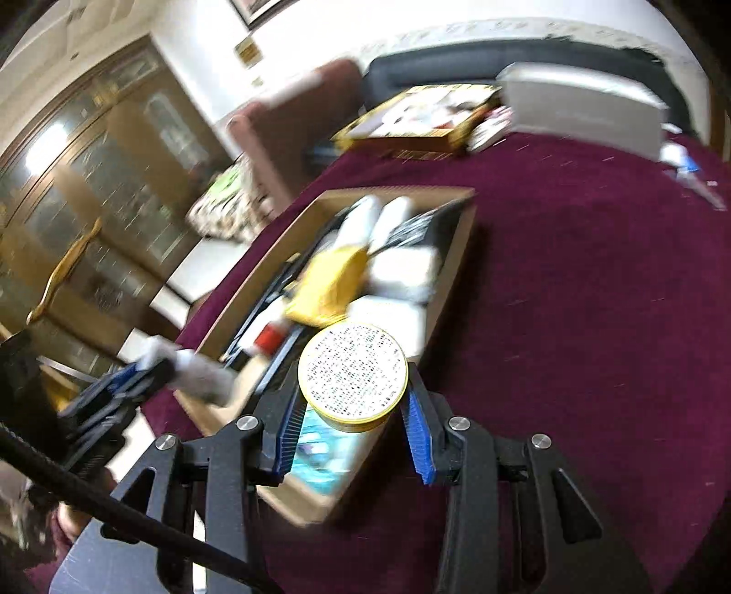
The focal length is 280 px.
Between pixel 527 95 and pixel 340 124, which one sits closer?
pixel 527 95

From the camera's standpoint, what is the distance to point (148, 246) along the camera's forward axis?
230.5cm

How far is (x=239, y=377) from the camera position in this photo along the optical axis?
24.9cm

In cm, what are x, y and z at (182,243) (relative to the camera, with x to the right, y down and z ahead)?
(-177.6, -60.2, 255.4)

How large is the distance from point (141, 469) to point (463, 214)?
0.814ft

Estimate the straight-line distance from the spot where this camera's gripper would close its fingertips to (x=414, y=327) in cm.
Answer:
6.9

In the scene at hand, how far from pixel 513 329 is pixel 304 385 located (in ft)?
0.514

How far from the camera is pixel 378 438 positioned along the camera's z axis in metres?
0.141

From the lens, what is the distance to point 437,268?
186mm

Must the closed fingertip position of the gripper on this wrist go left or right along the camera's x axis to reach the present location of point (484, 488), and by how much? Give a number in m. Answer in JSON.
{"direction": "right", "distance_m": 0.030}

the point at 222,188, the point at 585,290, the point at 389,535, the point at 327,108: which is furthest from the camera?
the point at 222,188

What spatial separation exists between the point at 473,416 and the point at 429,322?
0.068 meters

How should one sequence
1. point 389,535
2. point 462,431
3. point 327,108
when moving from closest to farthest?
point 462,431 → point 389,535 → point 327,108

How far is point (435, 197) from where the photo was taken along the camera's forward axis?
259 mm

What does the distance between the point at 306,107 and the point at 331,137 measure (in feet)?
0.719

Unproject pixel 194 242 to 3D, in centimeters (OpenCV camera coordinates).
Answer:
(-167.0, -62.1, 264.8)

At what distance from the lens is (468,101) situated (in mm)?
415

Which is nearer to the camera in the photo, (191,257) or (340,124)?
(340,124)

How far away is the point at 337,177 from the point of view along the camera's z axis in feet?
1.363

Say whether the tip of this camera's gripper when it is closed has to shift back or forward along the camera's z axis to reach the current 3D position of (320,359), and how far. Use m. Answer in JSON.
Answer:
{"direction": "back", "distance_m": 0.031}

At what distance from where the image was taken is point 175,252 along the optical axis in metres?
2.520

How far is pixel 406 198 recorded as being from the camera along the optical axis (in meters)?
0.273

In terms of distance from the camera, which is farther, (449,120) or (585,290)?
(449,120)

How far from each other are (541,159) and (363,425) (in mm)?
380

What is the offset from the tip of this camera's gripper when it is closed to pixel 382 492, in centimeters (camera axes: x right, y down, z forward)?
(1.9, 8.5, 1.8)

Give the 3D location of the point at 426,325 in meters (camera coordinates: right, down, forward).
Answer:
(0.050, 0.016, 0.182)

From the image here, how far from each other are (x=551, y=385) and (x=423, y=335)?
0.314 feet
